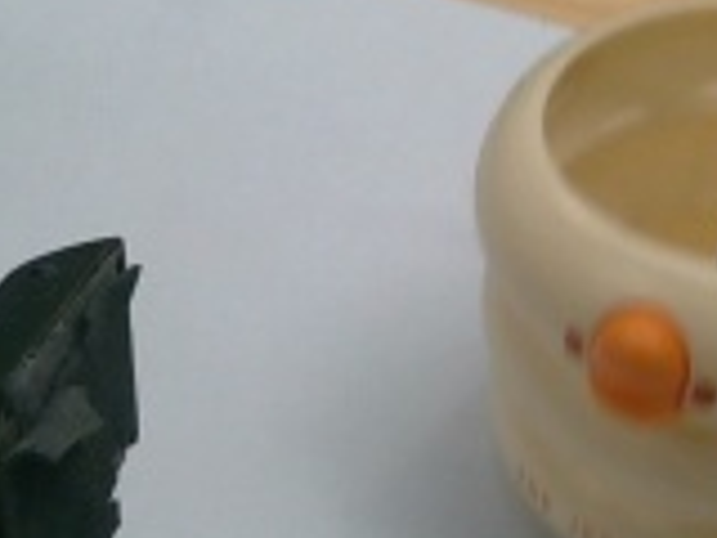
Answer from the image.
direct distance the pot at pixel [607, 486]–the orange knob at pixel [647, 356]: 4.9 cm
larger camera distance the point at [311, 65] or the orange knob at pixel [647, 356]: the point at [311, 65]
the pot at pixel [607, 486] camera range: 19.7 cm
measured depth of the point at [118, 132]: 37.3 cm
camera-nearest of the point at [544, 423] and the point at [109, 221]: the point at [544, 423]
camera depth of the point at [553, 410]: 19.2 cm
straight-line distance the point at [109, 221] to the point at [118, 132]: 5.1 cm
